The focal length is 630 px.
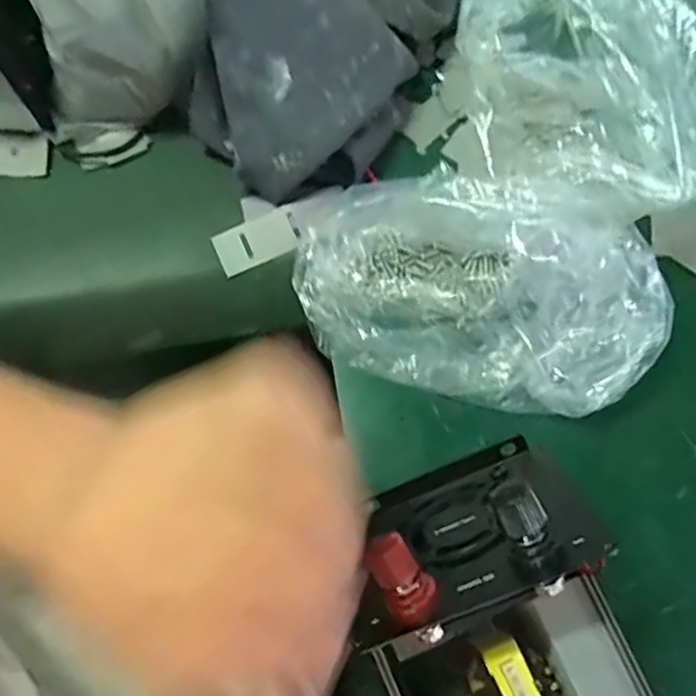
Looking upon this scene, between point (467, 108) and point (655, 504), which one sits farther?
point (467, 108)

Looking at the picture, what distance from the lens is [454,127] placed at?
1.326ft

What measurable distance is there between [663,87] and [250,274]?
10.13 inches

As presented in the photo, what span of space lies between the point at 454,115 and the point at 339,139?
0.09 m

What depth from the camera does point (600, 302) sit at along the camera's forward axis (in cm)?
33.5

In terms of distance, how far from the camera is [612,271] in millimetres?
336

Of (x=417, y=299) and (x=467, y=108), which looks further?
(x=467, y=108)

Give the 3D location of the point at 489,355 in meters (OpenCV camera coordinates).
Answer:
(0.079, 0.005, 0.353)

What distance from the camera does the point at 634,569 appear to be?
0.32 m

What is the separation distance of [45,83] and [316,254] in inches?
7.45

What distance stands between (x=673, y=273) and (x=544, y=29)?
0.17 meters

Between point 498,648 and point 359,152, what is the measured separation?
0.881 ft

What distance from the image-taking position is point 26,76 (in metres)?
0.37

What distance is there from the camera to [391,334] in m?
0.35

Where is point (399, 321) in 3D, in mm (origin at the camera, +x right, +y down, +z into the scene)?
(29, -13, 358)

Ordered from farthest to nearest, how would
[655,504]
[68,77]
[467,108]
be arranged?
[467,108] > [68,77] > [655,504]

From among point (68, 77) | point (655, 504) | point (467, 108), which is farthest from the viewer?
point (467, 108)

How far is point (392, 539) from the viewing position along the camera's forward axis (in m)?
0.22

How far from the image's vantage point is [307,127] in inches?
13.85

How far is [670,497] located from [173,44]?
14.04 inches

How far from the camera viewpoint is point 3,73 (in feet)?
1.16

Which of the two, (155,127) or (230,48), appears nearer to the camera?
(230,48)

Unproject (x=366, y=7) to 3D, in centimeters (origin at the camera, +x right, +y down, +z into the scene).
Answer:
(1.0, -17.8, 35.7)
